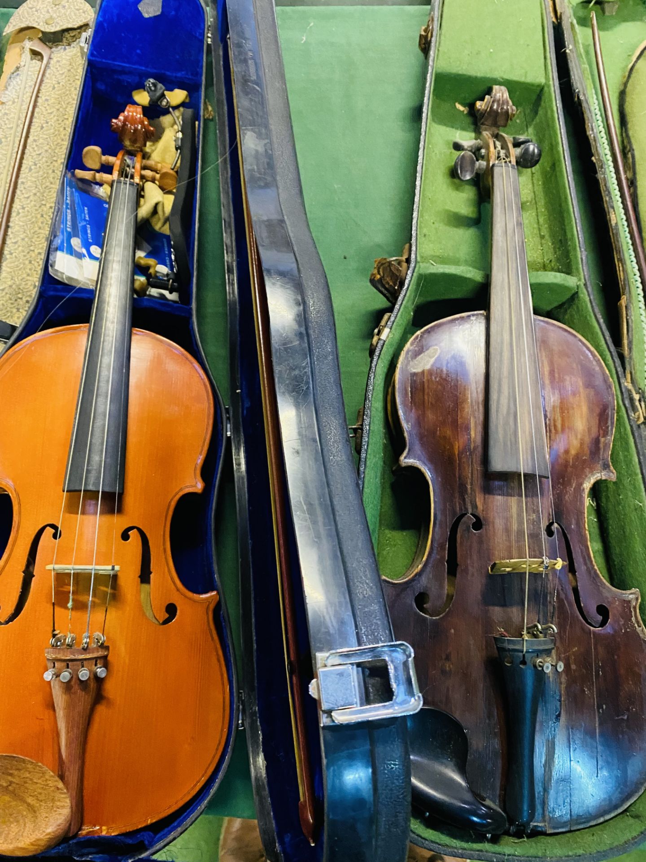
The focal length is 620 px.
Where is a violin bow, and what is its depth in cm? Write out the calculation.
Pixel: (277, 523)
Edge pixels: (229, 46), (313, 843)
Size in the image = sqrt((313 - 229)^2 + (843 - 46)^2) = 801 px
Real size: about 66.6 cm
Distance from the camera = focal length * real size / size in the image = 620 * 66.6 / 801 = 51.6 cm
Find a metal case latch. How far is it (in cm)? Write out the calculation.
Pixel: (366, 683)
Edge pixels: (309, 690), (416, 677)
Size in the image = sqrt((416 - 309)^2 + (690 - 677)^2) = 108 px
Real size: about 6.4 cm
Distance from the camera = focal length * real size / size in the image = 620 * 6.4 / 108 = 36.7 cm
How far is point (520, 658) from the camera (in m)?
0.59
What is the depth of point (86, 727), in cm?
58.1
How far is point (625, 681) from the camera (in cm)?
63.0
